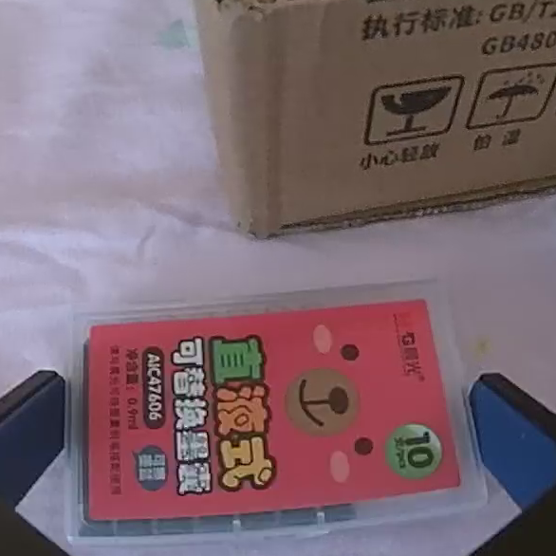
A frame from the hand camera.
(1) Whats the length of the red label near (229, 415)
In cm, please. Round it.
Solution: roughly 8 cm
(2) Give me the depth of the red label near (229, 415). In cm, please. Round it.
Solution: roughly 14 cm
